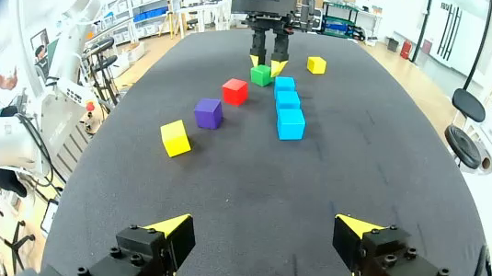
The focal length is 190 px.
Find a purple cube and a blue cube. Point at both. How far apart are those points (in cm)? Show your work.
Purple cube: pixel (208, 109), depth ≈ 24.4 cm
Blue cube: pixel (290, 119), depth ≈ 24.2 cm
Gap across the image ≈ 10.8 cm
Depth gap = 24.4 - 24.2 = 0.2 cm
Total distance = √(gap across the image² + depth gap²) = √(10.8² + 0.2²) = 10.8 cm
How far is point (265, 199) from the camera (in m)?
0.198
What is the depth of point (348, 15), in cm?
333.8
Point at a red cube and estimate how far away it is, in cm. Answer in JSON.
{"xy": [234, 89], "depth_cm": 28.2}
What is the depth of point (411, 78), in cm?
253.4
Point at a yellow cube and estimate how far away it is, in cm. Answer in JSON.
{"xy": [174, 135], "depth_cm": 21.0}
